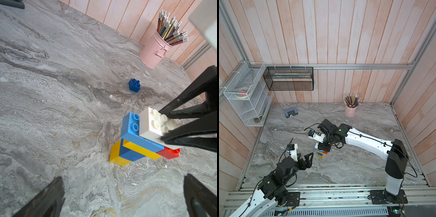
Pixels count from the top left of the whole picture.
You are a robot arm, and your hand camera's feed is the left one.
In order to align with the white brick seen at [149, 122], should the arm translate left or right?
right
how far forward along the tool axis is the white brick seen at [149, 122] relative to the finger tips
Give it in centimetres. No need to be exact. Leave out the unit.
5
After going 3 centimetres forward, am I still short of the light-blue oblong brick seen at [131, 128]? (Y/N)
Y
